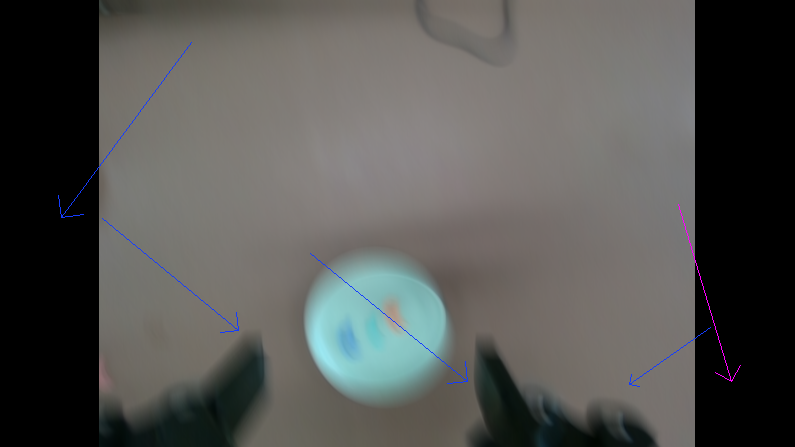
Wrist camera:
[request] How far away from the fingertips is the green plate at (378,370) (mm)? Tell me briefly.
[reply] The gap from the gripper tips to the green plate at (378,370) is around 403 millimeters.
